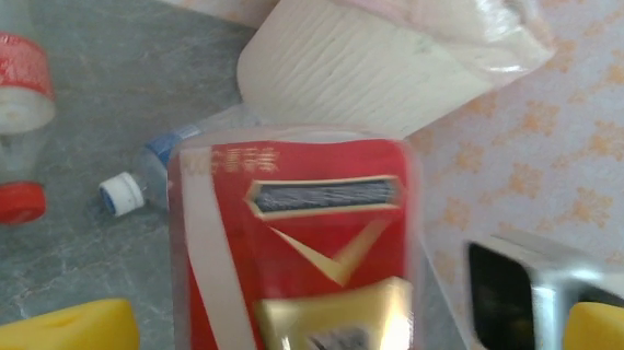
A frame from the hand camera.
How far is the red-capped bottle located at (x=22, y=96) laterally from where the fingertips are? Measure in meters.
0.225m to the left

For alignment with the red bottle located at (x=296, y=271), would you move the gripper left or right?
left

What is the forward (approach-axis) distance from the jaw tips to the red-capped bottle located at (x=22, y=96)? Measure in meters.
0.210m

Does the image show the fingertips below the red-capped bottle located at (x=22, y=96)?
yes

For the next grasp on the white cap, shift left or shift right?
left

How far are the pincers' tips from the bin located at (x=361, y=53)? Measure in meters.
0.340m

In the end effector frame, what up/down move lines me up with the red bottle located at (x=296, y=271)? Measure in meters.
0.013m up

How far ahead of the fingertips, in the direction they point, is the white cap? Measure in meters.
0.220m

